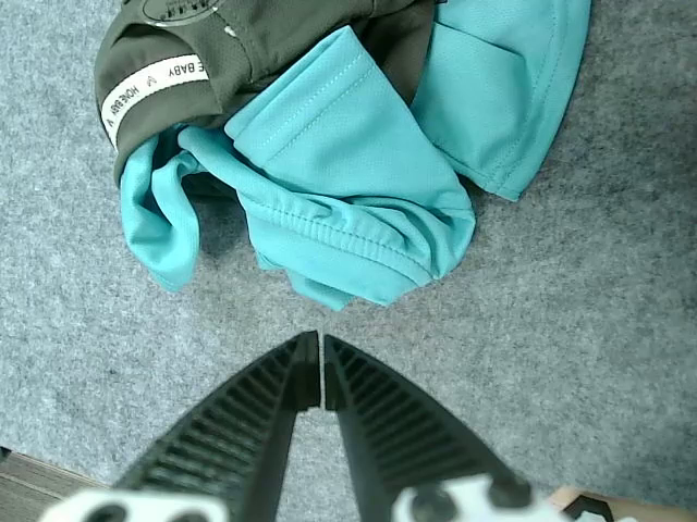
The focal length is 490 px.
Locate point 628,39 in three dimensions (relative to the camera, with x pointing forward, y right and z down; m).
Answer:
(0.227, 0.131, -0.103)

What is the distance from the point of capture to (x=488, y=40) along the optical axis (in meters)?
0.219

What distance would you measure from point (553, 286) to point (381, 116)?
12.3cm

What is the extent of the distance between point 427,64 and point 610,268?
13.1 centimetres

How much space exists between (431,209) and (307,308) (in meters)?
0.092

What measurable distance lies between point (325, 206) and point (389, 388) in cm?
11.9

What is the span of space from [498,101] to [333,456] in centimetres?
20.9

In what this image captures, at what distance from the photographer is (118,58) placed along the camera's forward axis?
0.667 feet

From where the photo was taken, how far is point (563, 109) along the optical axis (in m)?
0.231

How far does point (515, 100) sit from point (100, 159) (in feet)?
0.785

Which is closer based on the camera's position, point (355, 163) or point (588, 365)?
point (355, 163)

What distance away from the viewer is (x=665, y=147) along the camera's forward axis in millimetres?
229

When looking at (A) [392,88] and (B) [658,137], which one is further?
(B) [658,137]

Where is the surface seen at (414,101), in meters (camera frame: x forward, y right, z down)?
(0.224, 0.031, -0.073)

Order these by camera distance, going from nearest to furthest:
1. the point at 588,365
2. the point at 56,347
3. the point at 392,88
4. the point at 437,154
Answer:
the point at 392,88
the point at 437,154
the point at 588,365
the point at 56,347

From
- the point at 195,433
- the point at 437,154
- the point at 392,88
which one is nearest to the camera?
the point at 195,433

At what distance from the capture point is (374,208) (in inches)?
8.66

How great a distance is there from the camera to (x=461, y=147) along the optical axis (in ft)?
0.766

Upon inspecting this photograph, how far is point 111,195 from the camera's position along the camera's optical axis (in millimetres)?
302

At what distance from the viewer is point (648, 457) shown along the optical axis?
0.798 ft

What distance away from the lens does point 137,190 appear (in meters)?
0.234

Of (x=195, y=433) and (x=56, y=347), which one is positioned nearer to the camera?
(x=195, y=433)

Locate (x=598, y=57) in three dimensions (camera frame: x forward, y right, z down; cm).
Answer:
(23.1, 11.8, -9.6)
